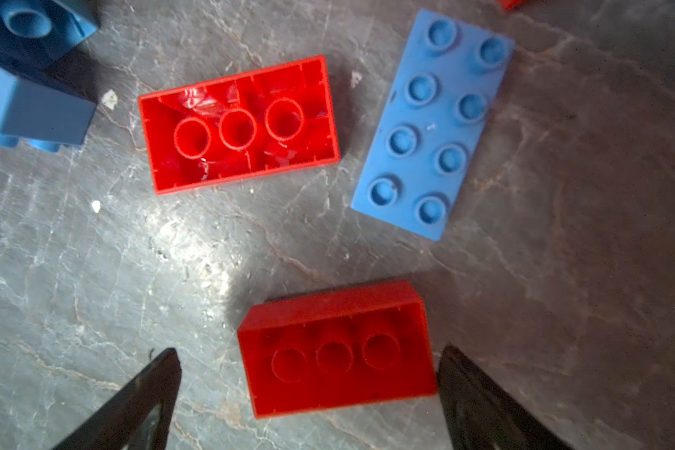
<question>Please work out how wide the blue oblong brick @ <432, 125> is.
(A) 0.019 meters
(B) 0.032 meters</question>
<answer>B</answer>
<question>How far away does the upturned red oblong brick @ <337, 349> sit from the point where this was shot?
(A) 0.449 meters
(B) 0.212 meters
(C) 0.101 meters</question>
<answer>C</answer>
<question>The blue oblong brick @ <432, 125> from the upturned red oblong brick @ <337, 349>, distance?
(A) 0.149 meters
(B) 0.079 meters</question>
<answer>B</answer>
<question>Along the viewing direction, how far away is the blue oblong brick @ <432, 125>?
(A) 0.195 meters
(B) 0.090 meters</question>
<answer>B</answer>
